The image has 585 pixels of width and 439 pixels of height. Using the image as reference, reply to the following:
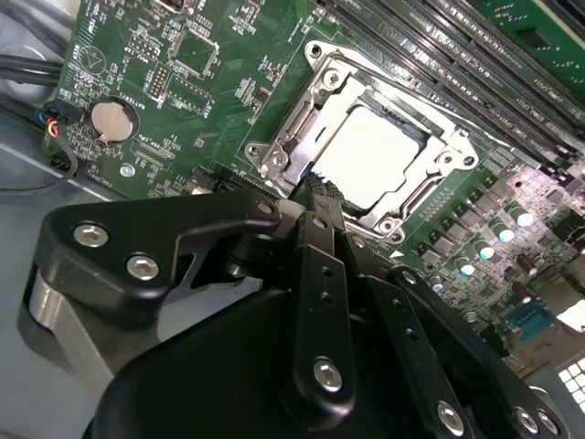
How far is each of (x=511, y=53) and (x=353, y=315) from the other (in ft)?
0.45

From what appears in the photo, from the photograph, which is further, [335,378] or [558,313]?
[558,313]

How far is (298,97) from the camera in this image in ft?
0.56

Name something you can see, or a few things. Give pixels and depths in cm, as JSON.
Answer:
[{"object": "cpu cover", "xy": [330, 84], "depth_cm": 16.1}]

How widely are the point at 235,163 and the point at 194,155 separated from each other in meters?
0.02

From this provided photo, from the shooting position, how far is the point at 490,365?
0.293 feet

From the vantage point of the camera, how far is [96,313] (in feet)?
0.22

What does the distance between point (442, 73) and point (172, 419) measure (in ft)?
0.55

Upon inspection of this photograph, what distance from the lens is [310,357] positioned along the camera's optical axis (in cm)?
6.4

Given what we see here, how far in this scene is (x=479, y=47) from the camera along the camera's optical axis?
0.15 metres

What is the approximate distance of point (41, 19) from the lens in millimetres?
172

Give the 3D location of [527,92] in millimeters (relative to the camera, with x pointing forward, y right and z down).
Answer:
(162, 107, -56)

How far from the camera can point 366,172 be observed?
180mm

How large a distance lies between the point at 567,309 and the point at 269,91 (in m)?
0.19

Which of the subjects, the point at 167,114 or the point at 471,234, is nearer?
the point at 167,114

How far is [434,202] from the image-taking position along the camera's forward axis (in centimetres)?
19.5

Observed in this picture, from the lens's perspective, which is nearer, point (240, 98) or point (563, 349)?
point (240, 98)

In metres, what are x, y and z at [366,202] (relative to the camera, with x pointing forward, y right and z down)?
(0.189, 0.040, -0.008)
